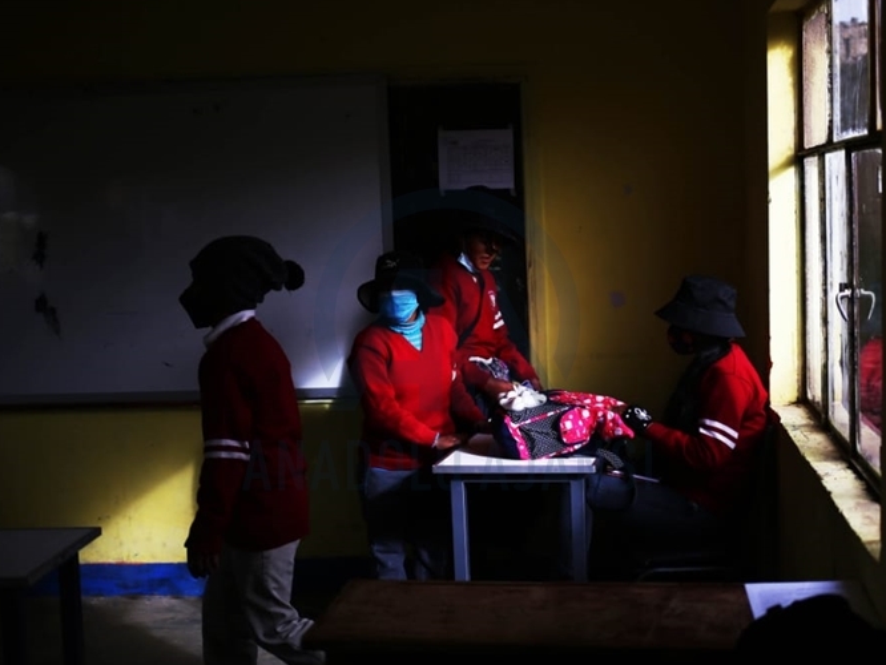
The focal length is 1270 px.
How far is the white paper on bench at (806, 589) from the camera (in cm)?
292.4
